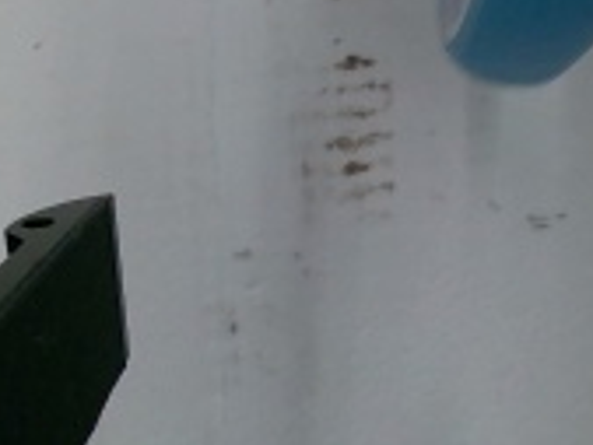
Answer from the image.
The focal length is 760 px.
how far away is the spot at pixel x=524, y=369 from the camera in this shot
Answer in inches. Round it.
around 12 inches

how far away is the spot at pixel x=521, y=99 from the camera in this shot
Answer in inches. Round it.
around 13 inches

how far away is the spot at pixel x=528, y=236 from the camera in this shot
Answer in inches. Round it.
around 12 inches

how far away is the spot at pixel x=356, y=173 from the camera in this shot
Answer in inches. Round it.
around 13 inches

